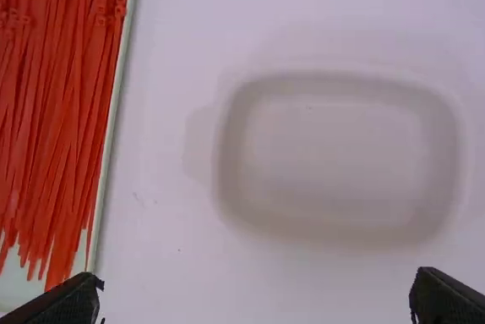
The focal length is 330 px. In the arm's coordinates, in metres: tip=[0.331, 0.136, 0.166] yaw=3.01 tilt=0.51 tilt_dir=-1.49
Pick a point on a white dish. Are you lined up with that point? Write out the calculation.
White dish: pixel (339, 155)
Going straight down, the gripper lands at: (283, 216)
Offset right in the image ≈ 0.048 m
Offset up in the image ≈ 0.053 m
Image right, in the arm's axes = (cos(yaw), sin(yaw)) = (cos(3.01), sin(3.01)) = (-0.991, 0.131)
Image up, in the arm's axes = (-sin(yaw), cos(yaw)) = (-0.131, -0.991)
Move = offset right × image right + offset up × image up = 0.048 × (-0.991, 0.131) + 0.053 × (-0.131, -0.991) = (-0.055, -0.046) m
Goal = tip + move = (0.331, 0.136) + (-0.055, -0.046) = (0.276, 0.090) m
Distance to move = √((-0.055)² + (-0.046)²) = 0.072 m
Lined up (within 0.02 m)? 0.072 ≥ 0.02, so no
